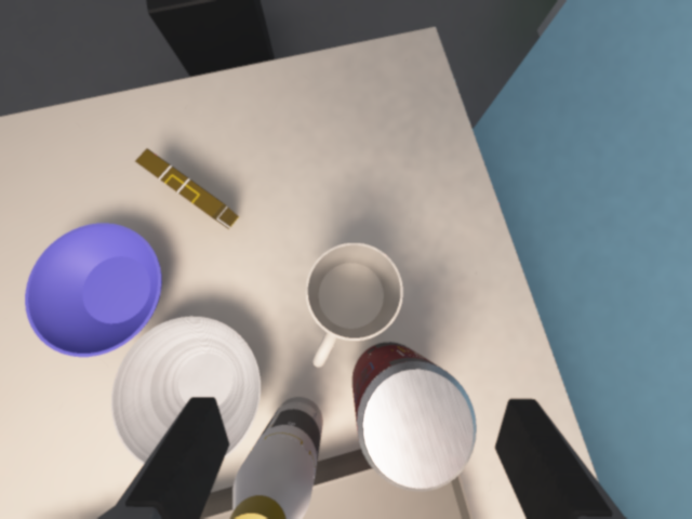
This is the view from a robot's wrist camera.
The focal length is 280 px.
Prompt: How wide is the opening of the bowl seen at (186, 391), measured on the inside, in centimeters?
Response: approximately 12 cm

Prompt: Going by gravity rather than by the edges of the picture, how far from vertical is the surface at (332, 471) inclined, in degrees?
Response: approximately 0°

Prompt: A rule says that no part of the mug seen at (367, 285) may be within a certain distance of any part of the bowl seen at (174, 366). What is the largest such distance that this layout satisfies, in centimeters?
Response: approximately 5 cm

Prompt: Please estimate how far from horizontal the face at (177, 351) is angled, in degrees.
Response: approximately 42°

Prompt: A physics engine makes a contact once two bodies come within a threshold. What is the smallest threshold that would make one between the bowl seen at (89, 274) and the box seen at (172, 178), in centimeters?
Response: approximately 5 cm

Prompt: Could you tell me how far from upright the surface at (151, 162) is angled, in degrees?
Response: approximately 90°

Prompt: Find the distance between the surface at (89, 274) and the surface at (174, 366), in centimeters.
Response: approximately 13 cm

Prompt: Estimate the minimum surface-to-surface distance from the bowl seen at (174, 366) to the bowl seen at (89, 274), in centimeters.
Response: approximately 1 cm

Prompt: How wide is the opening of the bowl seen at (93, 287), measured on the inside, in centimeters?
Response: approximately 12 cm

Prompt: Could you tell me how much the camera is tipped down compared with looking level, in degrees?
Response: approximately 80°

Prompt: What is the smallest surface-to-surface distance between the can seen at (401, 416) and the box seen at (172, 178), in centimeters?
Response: approximately 19 cm

